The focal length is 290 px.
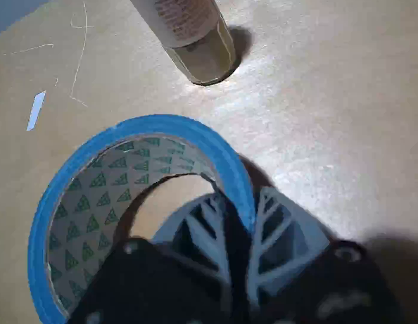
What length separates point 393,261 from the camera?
0.369ft

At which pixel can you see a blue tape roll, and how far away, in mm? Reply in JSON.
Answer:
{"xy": [151, 123], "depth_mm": 125}

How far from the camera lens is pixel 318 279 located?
0.065 m

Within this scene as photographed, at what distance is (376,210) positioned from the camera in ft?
0.402

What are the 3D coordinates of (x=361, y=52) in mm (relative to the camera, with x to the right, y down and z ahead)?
(90, -63, 155)

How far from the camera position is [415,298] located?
104mm

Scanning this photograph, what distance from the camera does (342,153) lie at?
0.453 feet

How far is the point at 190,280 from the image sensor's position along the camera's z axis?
7.0 cm

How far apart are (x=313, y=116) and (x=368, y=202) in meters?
0.053

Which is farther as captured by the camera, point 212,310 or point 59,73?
point 59,73

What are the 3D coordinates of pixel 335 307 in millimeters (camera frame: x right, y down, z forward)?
(26, 31, 58)

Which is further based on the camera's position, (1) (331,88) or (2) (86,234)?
(1) (331,88)

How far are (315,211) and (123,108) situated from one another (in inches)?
6.04

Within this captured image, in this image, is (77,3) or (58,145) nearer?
(58,145)

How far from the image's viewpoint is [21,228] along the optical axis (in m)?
0.210

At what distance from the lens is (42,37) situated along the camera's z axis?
340 millimetres

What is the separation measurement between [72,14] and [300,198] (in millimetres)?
353

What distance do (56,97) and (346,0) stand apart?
0.259 m
